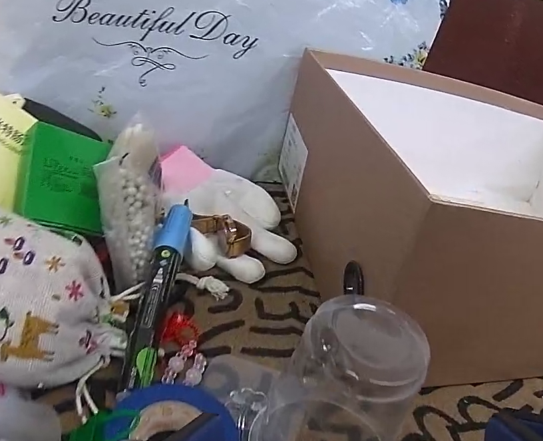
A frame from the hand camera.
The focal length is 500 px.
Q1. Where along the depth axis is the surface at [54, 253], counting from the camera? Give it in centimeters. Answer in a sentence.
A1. Along the camera's viewing axis, the surface at [54, 253] is 21.1 centimetres out.

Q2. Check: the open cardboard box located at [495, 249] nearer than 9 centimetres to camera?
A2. No

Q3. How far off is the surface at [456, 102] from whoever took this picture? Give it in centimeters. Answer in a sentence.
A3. In this image, the depth of the surface at [456, 102] is roughly 44.2 centimetres.

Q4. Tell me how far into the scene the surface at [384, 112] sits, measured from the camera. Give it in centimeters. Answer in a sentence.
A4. Measured from the camera, the surface at [384, 112] is 43.9 centimetres away.

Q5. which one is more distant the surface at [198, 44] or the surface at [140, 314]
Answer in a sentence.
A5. Measured from the camera, the farther of the surface at [198, 44] and the surface at [140, 314] is the surface at [198, 44].

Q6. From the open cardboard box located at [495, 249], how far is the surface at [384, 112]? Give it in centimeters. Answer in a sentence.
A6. Measured point to point, the open cardboard box located at [495, 249] and the surface at [384, 112] are 26.2 centimetres apart.

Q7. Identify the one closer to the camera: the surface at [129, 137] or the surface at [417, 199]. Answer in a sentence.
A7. Comparing the surface at [129, 137] and the surface at [417, 199], the smaller distance from the camera belongs to the surface at [417, 199].

